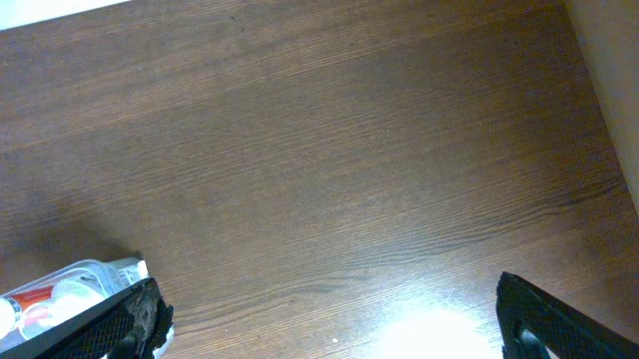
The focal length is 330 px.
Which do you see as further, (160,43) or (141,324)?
(160,43)

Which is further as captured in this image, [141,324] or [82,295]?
[82,295]

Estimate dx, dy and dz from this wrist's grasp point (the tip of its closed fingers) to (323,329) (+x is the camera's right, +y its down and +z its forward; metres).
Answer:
(0.009, 0.150, 0.299)

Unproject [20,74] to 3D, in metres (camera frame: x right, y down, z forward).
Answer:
(-0.363, -0.128, 0.393)

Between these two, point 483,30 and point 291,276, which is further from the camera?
point 483,30

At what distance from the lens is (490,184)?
0.422 metres

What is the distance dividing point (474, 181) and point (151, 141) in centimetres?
41.3

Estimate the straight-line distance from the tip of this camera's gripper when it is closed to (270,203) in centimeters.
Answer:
31.1

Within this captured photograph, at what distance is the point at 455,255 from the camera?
1.350 feet

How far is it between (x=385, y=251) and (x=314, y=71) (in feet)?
0.813

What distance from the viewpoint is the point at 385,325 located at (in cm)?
40.0

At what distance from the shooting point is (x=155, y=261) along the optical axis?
1.269ft

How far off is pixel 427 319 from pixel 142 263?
0.350 meters

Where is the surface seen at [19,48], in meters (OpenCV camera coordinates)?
(-0.365, -0.160, 0.395)

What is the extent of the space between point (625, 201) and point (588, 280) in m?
0.119

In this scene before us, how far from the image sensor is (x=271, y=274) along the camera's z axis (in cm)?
39.5

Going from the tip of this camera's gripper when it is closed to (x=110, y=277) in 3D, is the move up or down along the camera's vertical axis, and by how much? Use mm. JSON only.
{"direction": "down", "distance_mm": 57}

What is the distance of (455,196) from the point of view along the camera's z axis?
417 mm

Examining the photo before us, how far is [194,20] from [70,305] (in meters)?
0.346

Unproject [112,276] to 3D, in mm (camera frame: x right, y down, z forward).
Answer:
(-191, 92, 301)

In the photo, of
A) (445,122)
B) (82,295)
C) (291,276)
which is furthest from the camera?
(445,122)

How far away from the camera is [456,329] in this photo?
1.329 ft

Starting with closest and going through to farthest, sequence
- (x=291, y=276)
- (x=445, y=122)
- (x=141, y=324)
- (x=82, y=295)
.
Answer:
(x=141, y=324) → (x=82, y=295) → (x=291, y=276) → (x=445, y=122)

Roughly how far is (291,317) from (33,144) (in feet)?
1.234

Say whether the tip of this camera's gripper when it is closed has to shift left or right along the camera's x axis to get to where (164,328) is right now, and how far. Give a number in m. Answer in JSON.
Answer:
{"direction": "left", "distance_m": 0.043}

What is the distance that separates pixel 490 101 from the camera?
43.0 cm

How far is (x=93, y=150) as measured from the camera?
1.285 ft
